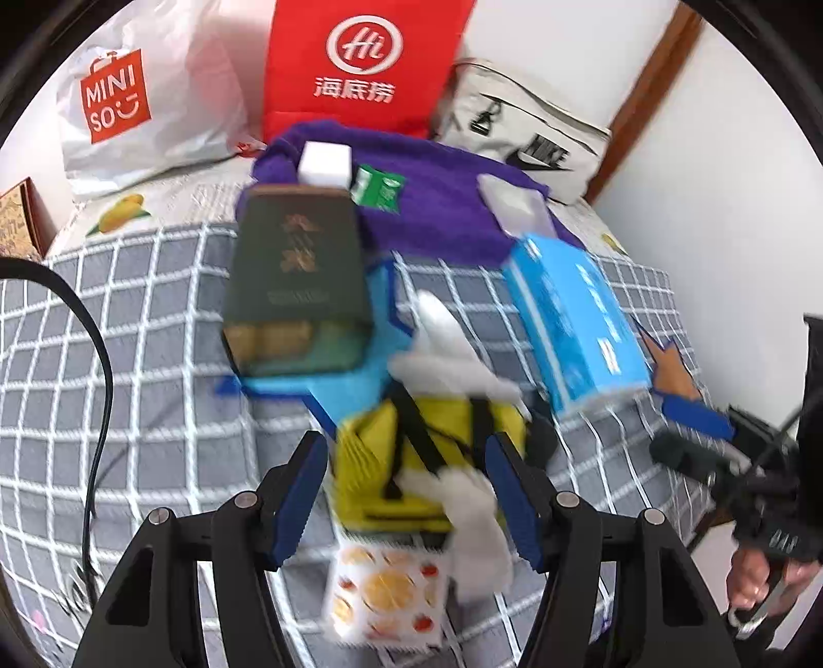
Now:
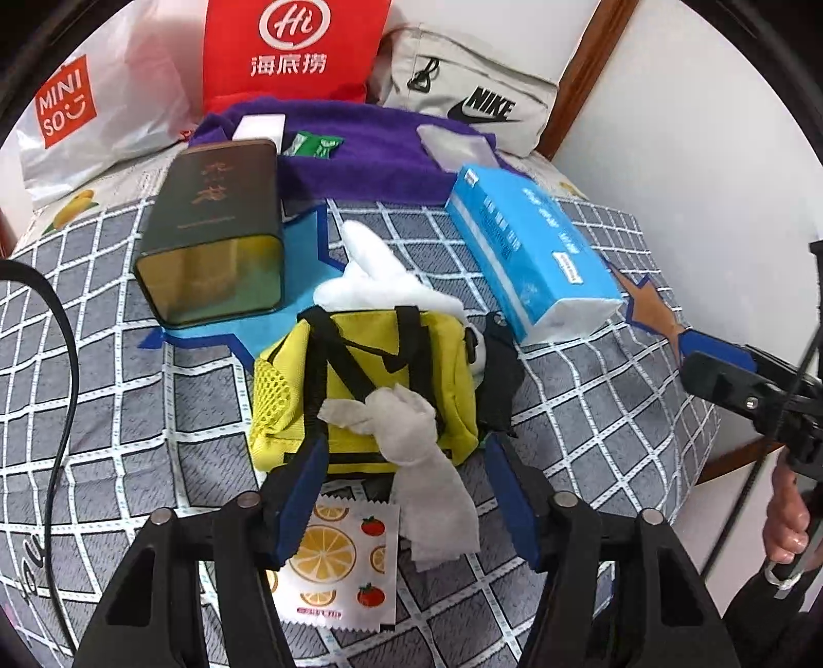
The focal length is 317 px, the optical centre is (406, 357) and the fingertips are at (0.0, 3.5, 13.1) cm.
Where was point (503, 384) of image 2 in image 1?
[540, 452]
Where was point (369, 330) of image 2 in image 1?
[446, 415]
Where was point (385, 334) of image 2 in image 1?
[460, 421]
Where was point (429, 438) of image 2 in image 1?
[488, 510]
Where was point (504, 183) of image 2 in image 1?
[562, 258]
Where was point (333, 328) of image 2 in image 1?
[415, 410]
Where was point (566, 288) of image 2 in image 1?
[606, 377]
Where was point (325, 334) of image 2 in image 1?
[408, 417]
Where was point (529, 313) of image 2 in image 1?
[569, 392]
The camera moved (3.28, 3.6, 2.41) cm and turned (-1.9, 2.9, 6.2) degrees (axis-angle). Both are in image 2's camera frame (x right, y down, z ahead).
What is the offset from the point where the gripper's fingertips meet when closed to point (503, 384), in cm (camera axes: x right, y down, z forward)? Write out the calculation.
Same point in image 1: (540, 452)
Lens distortion: too large to triangulate
Depth ≈ 18.2 cm
Right of the camera ≈ 5.8 cm
Down from the camera ≈ 1.6 cm
Offset = (right, down, depth) - fingertips = (5.8, 1.6, 18.2) - (0.0, 3.5, 13.1) = (5.8, -1.9, 5.1) cm
Between the fingers? no
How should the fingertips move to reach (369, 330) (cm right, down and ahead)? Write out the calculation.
Same point in image 1: (446, 415)
Lens distortion: small
Without the rotation = (446, 415) rotated by (1.9, -2.9, -6.2) degrees = (435, 400)
Shift in y = 400 - 330 = 70 px
Pixels from centre = 400 - 357 = 43 px
Depth = (focal length × move down - pixels from centre × move ahead) / shift = (317 × 3.6 - 43 × 2.41) / 70 = (1141.2 - 103.63) / 70 = 1037.57 / 70 = 14.8 cm
Right of the camera = (x - centre x) × depth / focal length = (369 - 406) × 14.8 / 317 = -1.7 cm
Down from the camera = (y - centre y) × depth / focal length = (330 - 357) × 14.8 / 317 = -1.3 cm
Offset = (right, down, depth) - fingertips = (-1.7, -1.3, 14.8) - (0.0, 3.5, 13.1) = (-1.7, -4.8, 1.7) cm
Between the fingers? no
